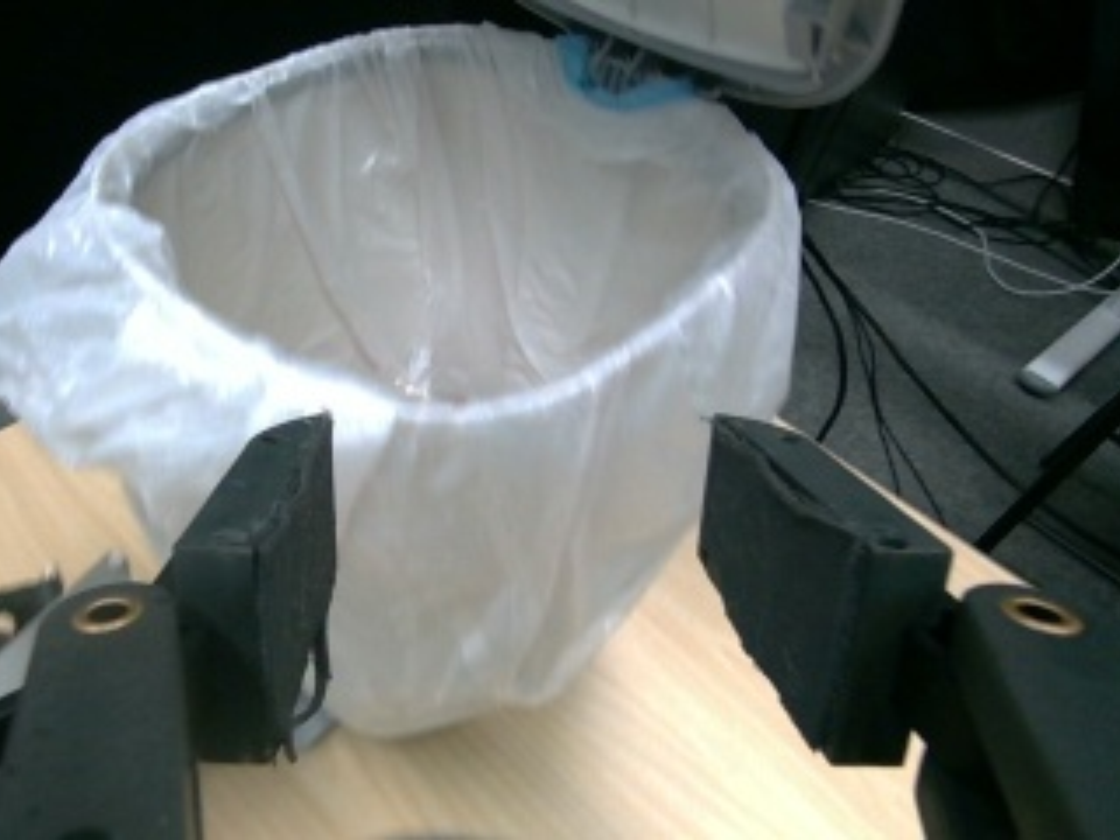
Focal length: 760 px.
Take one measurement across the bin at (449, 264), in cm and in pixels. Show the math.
Real size ≈ 22.9 cm
Edge pixels: (190, 93), (673, 546)
Size in the image = √((673 − 190)² + (546 − 93)²) = 662 px
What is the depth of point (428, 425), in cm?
17.4
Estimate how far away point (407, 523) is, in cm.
19.7
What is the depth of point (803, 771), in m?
0.358
